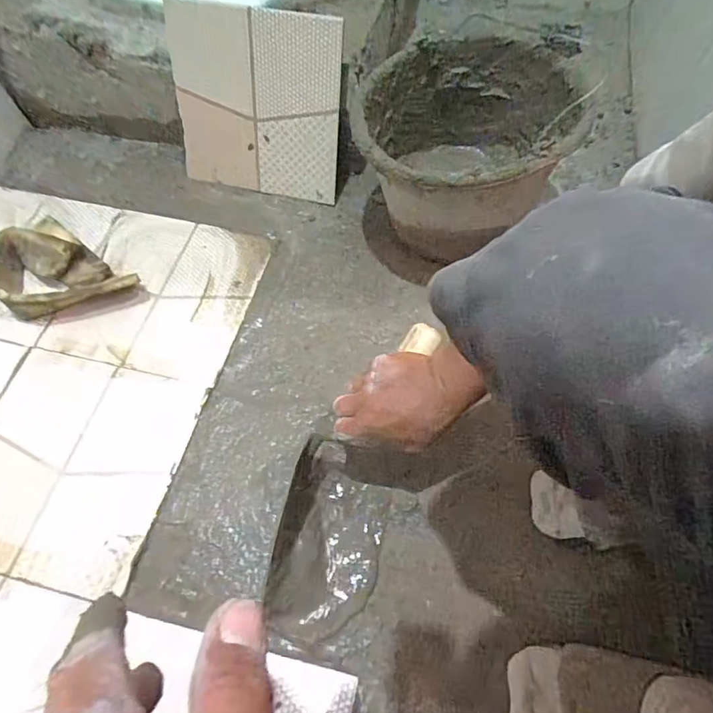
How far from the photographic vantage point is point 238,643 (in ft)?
0.52

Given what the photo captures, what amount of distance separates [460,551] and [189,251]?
53.8 cm

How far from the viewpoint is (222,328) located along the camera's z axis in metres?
0.67

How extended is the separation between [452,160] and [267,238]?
0.31m

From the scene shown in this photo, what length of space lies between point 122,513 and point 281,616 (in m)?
0.21

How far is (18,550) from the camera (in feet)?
1.77

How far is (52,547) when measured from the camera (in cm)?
54.0

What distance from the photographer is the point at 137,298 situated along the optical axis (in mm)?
689

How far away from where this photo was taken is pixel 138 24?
740 mm

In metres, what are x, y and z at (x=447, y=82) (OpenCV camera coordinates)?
(0.126, -0.380, 0.672)

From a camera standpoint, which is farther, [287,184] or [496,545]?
[287,184]

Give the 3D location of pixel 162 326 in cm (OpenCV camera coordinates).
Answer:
(-26.2, -4.2, 66.8)

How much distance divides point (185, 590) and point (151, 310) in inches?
14.19

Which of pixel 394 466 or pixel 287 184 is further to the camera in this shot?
pixel 287 184

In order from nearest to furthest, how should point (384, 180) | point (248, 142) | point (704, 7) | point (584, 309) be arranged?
point (584, 309) → point (384, 180) → point (248, 142) → point (704, 7)

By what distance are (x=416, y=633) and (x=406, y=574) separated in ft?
0.18

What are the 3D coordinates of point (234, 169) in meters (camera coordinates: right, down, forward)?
(-0.198, -0.304, 0.793)

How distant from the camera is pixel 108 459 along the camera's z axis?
579 millimetres

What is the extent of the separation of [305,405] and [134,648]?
0.967 feet

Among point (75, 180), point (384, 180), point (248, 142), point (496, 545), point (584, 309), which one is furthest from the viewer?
point (75, 180)

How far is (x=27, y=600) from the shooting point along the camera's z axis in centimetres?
52.0

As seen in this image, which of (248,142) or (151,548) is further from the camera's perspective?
(248,142)

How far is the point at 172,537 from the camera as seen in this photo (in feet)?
1.80
